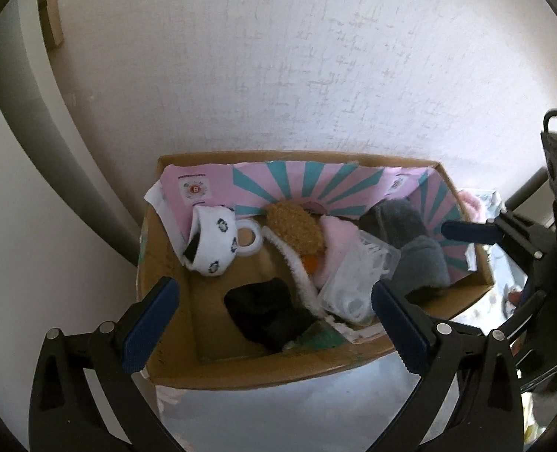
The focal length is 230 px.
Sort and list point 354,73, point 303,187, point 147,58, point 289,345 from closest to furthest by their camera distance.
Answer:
point 147,58 → point 354,73 → point 289,345 → point 303,187

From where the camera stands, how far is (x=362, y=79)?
0.457 ft

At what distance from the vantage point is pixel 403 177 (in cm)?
23.9

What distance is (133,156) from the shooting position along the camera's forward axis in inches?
6.58

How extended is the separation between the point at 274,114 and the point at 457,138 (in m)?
0.225

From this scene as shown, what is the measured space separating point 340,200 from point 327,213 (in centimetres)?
2.6

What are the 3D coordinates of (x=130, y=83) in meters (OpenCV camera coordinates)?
(-0.104, -0.102, 0.112)

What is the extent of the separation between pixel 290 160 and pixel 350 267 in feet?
0.396

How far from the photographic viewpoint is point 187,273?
23.1cm

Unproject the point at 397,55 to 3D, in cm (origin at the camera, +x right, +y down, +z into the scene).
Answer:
(9.1, -12.9, 11.8)

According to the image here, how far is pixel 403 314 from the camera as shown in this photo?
0.246 feet

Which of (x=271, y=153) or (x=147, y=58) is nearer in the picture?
(x=147, y=58)

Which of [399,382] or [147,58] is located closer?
[147,58]

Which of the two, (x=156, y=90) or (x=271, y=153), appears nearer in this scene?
(x=156, y=90)

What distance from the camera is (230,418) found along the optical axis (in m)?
0.172

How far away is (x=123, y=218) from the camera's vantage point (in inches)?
8.74

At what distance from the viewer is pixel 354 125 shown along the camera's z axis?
0.589 ft

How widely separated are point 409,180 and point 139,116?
292 millimetres

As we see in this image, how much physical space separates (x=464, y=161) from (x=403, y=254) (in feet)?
0.625

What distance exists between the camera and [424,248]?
208mm

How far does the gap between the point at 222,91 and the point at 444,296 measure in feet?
0.950

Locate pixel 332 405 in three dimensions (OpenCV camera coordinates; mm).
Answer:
(62, 200, 192)

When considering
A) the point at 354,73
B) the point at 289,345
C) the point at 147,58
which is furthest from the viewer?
the point at 289,345
